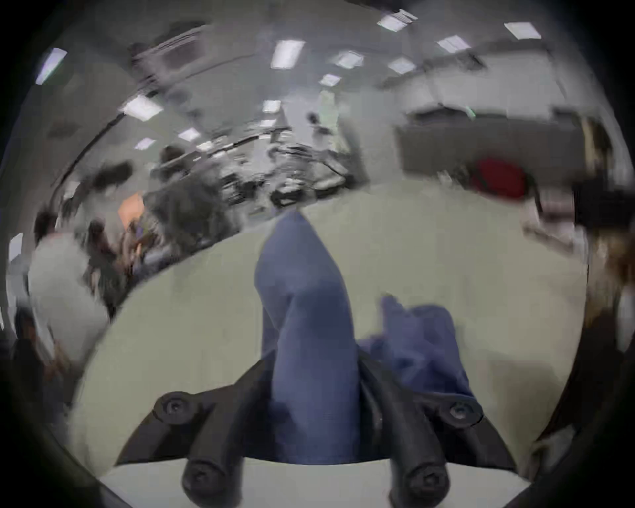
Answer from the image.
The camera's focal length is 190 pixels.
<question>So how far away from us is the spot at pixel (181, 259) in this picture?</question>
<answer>1071 millimetres</answer>
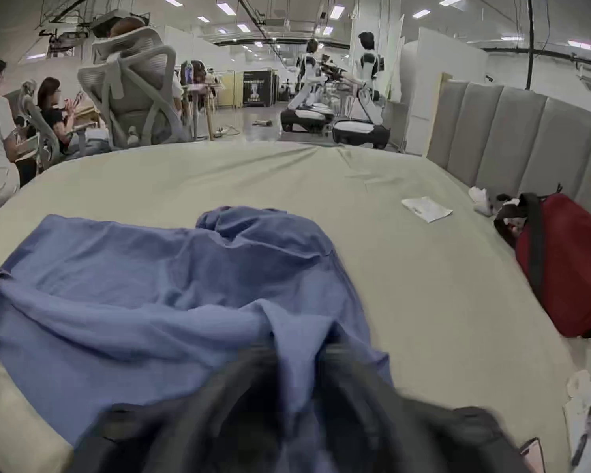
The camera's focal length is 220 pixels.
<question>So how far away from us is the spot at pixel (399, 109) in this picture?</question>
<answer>2604 millimetres</answer>
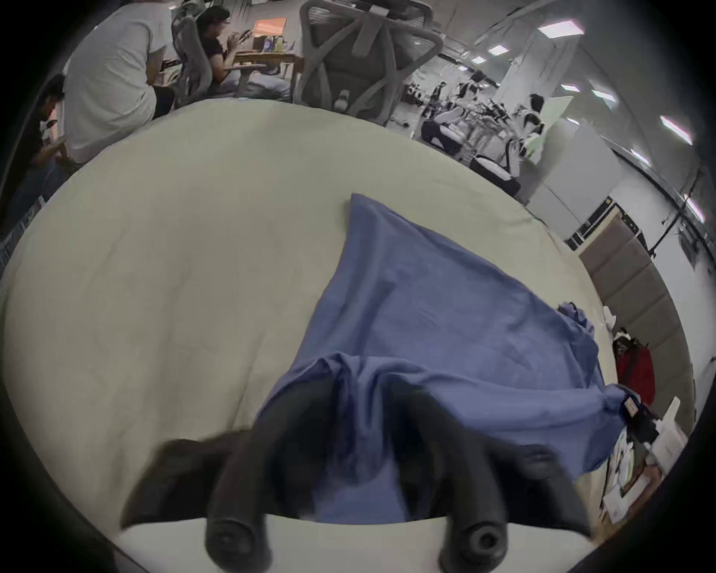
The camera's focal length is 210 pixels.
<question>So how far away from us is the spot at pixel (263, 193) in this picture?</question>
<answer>231 millimetres</answer>
